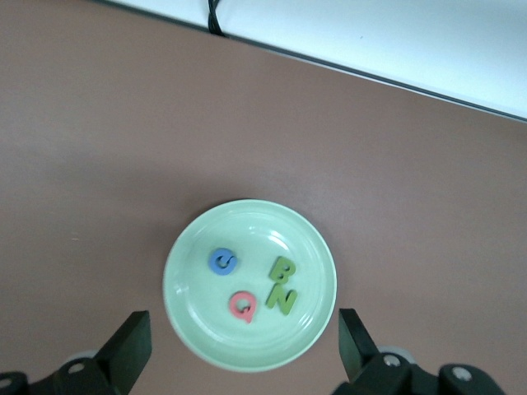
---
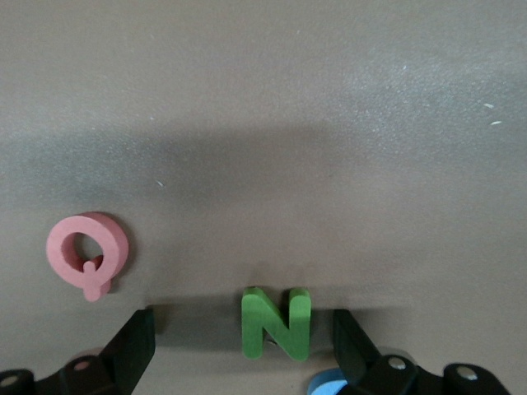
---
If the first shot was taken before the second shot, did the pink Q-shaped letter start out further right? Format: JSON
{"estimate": "yes"}
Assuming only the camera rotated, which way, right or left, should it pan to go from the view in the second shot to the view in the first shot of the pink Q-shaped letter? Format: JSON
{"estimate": "left"}
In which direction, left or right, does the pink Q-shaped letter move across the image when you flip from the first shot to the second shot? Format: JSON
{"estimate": "left"}
